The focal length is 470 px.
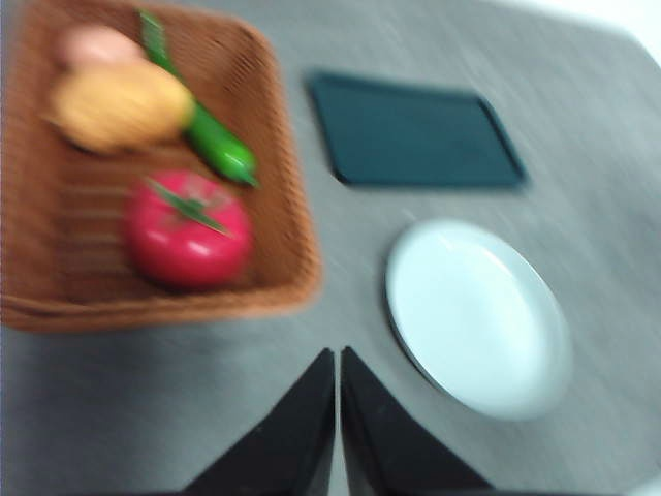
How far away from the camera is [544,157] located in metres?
0.632

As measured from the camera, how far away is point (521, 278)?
47.9cm

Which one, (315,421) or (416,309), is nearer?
(315,421)

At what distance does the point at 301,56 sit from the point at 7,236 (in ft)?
1.241

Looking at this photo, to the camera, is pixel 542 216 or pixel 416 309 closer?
pixel 416 309

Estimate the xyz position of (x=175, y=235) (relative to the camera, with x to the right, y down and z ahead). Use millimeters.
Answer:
(-99, -8, 286)

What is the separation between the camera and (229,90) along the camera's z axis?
0.447 metres

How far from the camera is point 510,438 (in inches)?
15.35

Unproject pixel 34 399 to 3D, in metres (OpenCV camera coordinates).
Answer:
(-0.179, 0.089, 0.278)

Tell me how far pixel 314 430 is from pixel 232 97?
0.410 m

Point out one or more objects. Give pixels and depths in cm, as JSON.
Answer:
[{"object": "green vegetable", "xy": [217, 150], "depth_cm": 37.4}]

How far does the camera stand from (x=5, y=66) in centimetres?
38.6

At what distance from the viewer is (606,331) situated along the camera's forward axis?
0.503 metres

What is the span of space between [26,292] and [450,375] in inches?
12.22

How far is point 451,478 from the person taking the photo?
0.225ft

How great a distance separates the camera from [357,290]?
0.407 m

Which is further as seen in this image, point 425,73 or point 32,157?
point 425,73

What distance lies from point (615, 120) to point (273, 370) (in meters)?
0.728
